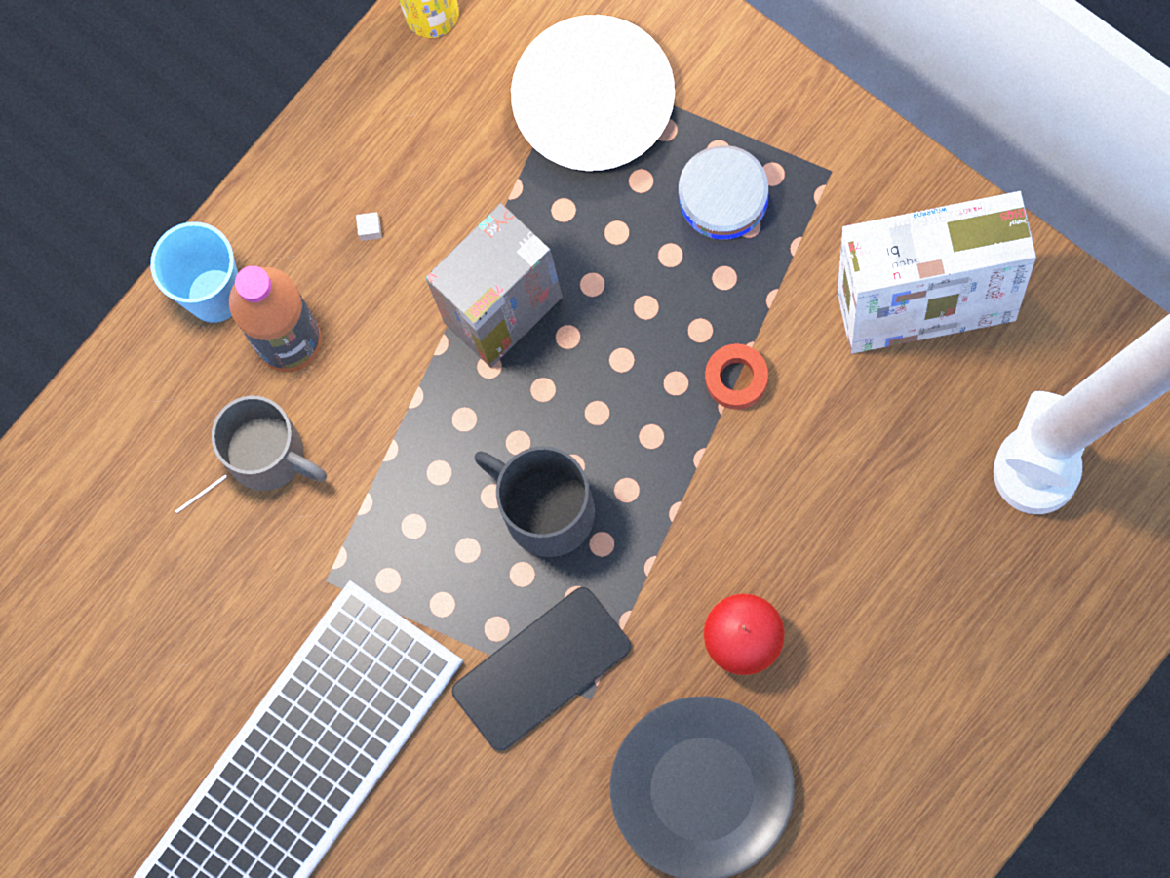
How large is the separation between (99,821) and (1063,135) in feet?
3.711

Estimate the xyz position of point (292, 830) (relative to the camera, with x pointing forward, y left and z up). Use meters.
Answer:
(2.681, 0.267, -0.358)

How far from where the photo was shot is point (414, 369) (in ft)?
9.138

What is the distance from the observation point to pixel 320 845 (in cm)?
267.7

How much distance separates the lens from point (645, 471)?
2749mm

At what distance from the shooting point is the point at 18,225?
148.84 inches

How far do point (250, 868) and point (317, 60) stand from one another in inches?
56.45

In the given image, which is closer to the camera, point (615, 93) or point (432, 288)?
point (432, 288)

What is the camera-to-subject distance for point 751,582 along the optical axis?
8.925 feet

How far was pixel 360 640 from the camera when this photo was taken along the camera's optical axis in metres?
2.713

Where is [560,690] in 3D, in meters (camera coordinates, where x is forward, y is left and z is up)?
(2.700, 0.023, -0.231)

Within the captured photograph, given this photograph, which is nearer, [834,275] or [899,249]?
[899,249]

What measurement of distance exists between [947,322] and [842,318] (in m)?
0.108

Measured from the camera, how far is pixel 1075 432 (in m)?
2.438

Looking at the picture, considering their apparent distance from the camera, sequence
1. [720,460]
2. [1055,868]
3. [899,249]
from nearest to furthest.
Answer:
[899,249], [720,460], [1055,868]

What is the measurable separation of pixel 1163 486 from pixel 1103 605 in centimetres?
12.6

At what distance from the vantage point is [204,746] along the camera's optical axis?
271.8 cm
